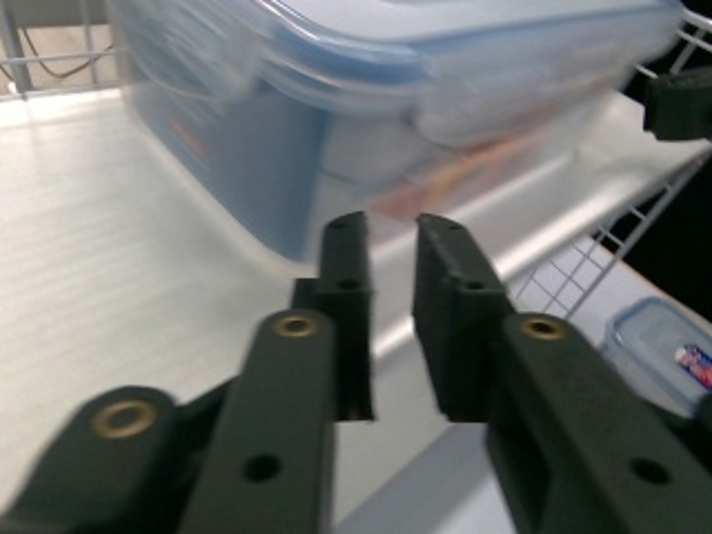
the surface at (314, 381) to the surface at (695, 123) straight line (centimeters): 21.5
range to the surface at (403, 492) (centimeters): 30.3
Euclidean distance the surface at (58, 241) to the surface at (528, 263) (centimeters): 33.7
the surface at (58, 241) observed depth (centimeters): 35.6
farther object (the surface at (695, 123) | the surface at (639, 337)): surface at (639, 337)
